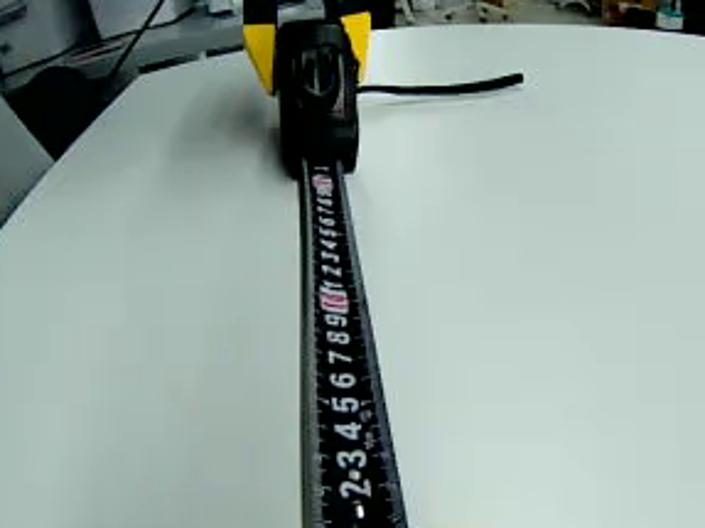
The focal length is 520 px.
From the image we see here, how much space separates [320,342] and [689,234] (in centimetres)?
19.2

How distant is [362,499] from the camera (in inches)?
4.92

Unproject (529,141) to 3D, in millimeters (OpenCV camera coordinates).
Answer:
(115, -82, 320)

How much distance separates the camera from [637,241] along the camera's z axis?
222 mm

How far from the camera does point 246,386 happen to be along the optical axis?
0.581ft

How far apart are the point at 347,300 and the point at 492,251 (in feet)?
0.24

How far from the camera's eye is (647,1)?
12.249 ft

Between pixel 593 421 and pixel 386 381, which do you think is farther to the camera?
pixel 386 381

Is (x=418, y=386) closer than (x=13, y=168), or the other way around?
(x=418, y=386)

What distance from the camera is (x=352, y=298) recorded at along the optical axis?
0.640ft

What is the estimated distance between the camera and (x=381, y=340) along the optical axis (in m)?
0.19

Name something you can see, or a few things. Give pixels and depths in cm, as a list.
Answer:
- blade [340,372]: 16.4 cm

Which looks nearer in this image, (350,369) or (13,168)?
(350,369)

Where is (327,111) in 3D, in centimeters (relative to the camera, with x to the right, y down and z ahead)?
(-1.4, -8.5, 28.1)

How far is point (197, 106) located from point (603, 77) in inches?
15.13

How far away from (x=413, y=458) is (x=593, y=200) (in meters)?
0.18

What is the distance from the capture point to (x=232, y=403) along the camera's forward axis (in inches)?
6.75

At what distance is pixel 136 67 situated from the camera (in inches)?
43.30
